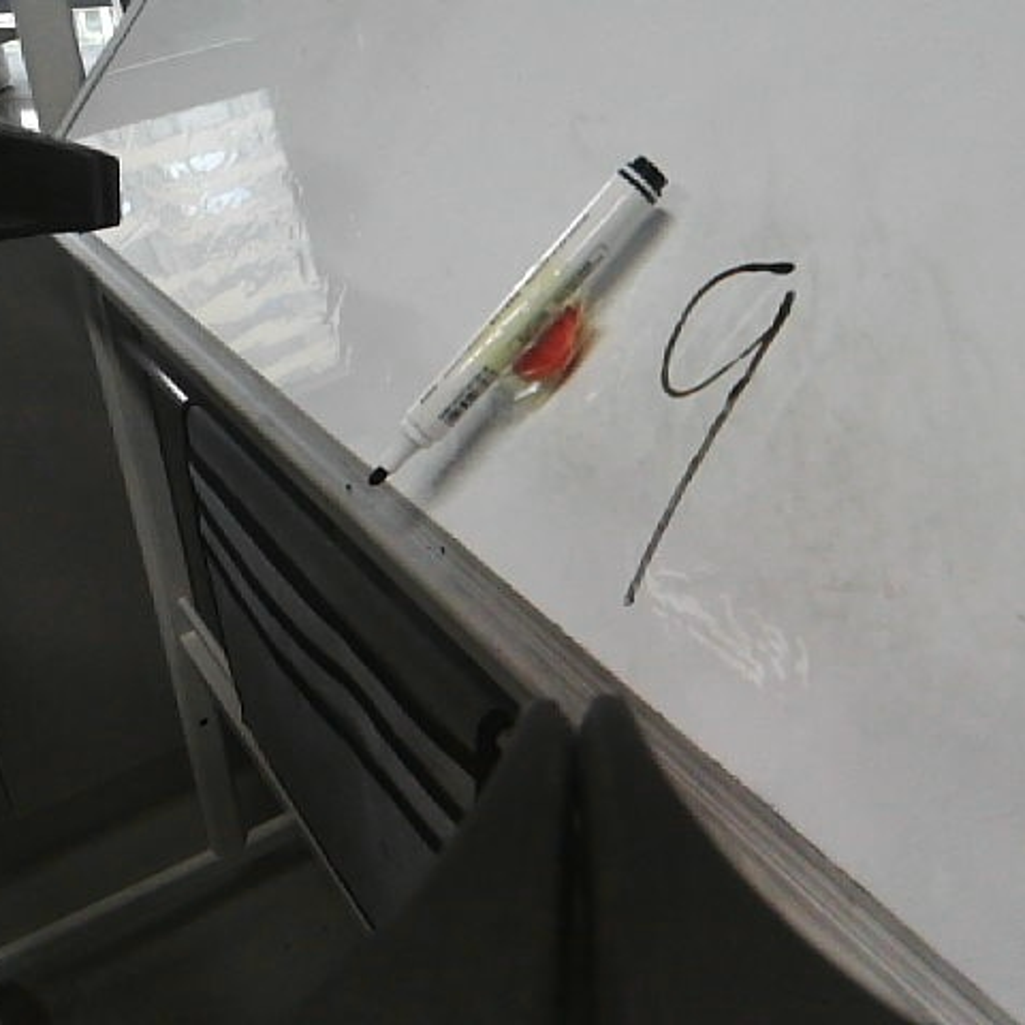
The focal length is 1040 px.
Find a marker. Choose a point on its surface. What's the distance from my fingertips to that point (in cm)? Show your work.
Where the fingertips would meet: at (580, 774), depth ≈ 11.7 cm
Marker: at (616, 214), depth ≈ 33.3 cm
Forward = object depth − fingertip depth = 33.3 − 11.7 = 21.6 cm
Right of the fingertips ≈ 1.3 cm
Down from the fingertips ≈ -11.9 cm
Distance = √(forward² + right² + down²) = √(21.6² + 1.3² + (-11.9)²) = 24.7 cm
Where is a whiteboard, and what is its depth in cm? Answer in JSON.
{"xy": [942, 607], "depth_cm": 24.3}
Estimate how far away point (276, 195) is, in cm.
52.3
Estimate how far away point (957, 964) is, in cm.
21.5
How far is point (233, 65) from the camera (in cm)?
60.5
